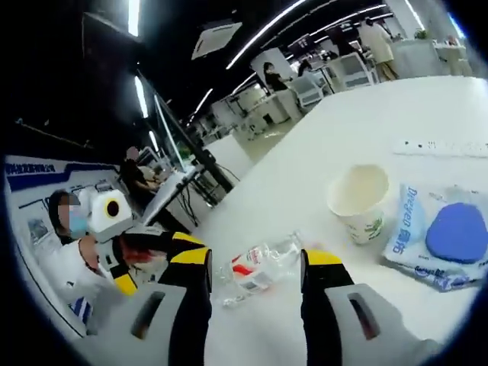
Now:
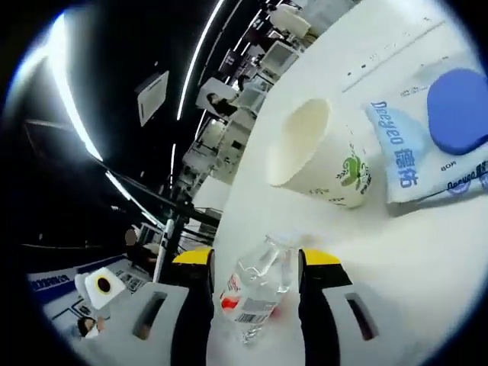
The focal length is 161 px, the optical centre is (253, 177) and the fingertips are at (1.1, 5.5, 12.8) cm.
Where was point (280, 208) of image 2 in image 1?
[303, 211]
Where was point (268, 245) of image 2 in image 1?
[290, 238]
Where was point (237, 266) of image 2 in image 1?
[262, 245]
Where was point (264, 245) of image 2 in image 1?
[286, 237]
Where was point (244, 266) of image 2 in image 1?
[269, 248]
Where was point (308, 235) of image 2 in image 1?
[318, 244]
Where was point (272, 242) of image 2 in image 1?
[296, 238]
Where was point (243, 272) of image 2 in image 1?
[267, 252]
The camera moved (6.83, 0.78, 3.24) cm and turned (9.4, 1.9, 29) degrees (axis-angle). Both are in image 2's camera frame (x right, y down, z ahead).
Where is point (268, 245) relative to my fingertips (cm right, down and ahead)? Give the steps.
Same point in image 1: (290, 238)
Lens distortion: too large to triangulate
Depth by eye: about 14.0 cm
Right of the camera: about 1.4 cm
Down from the camera: about 6.3 cm
From the fingertips = (right, down, depth) - fingertips = (1.4, 6.3, 14.0) - (1.1, 5.5, 12.8) = (0.3, 0.8, 1.2) cm
Is that point where the fingertips would close? maybe
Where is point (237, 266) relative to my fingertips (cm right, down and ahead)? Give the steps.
Same point in image 1: (262, 245)
Lens distortion: significant, but it mostly cancels in the depth
Without the rotation = (262, 245) rotated by (-9.4, -1.9, -29) degrees = (299, 264)
Parallax in x = 299 - 237 = 62 px
Pixels from centre = 299 - 253 = 46 px
Depth = (focal length * move right - pixels from centre * move ahead) / parallax = (161 * 6.83 - 46 * 3.24) / 62 = (1099.63 - 149.04) / 62 = 950.59 / 62 = 15.3 cm
Right of the camera: about -1.7 cm
Down from the camera: about 9.6 cm
From the fingertips = (right, down, depth) - fingertips = (-1.7, 9.6, 15.3) - (1.1, 5.5, 12.8) = (-2.8, 4.1, 2.5) cm
Is that point where the fingertips would close? no
